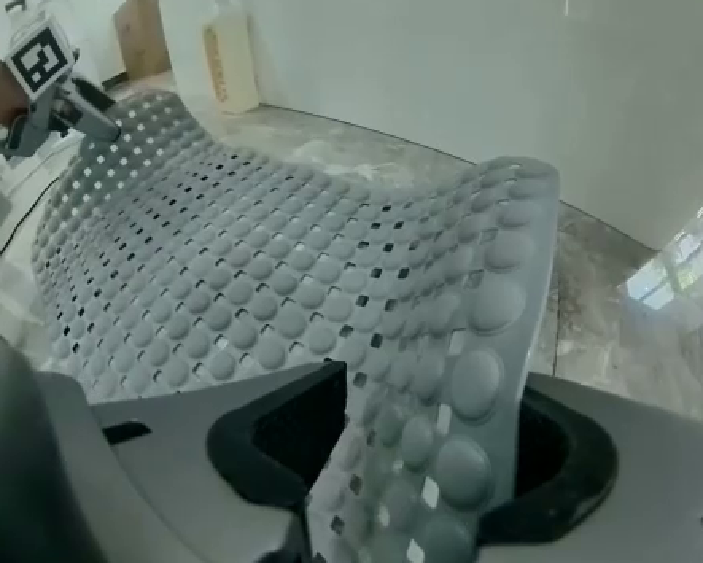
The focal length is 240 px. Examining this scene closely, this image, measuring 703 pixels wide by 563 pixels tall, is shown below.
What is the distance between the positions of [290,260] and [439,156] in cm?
27.3

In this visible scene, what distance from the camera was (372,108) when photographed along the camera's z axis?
33.6 centimetres

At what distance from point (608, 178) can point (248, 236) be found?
45.8 centimetres

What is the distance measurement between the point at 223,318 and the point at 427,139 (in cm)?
36.0

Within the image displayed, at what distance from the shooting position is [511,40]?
152 mm

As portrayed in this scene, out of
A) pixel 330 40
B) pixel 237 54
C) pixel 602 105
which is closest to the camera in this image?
pixel 602 105

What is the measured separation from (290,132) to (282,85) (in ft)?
0.473

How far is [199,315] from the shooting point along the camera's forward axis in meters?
0.193

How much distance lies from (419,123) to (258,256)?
0.302m

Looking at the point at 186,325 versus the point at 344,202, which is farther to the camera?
the point at 344,202

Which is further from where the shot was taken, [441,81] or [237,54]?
[237,54]

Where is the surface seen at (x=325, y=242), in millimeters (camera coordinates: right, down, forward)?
(-25, -36, 228)

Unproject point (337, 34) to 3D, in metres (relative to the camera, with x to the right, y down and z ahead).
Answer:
(-0.043, -0.374, 0.261)

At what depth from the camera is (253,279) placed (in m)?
0.209

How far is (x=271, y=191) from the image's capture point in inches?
10.85

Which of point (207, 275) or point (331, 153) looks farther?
point (331, 153)

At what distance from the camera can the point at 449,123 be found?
283 mm

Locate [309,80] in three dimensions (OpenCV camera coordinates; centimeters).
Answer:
(-9.5, -36.0, 35.5)

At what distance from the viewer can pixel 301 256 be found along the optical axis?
219 millimetres

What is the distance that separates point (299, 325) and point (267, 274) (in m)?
0.057

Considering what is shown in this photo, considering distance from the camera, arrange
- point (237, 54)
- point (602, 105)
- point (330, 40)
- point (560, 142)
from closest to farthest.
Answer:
point (602, 105) < point (560, 142) < point (330, 40) < point (237, 54)

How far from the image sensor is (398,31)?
0.710 feet

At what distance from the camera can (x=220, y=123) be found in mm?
420
